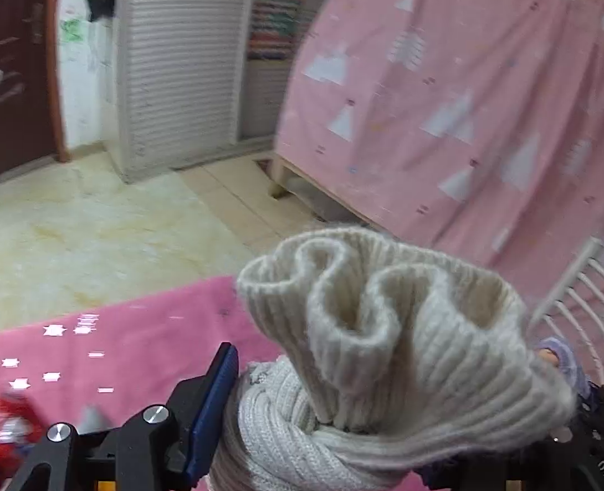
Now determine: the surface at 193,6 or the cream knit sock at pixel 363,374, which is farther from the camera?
The surface at 193,6

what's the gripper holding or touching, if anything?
a bunched-up cream ribbed knit item

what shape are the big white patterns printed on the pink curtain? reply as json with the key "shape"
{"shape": "triangle"}

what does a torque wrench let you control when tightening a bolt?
how much torque is applied

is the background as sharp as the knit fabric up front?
no, it's blurrier

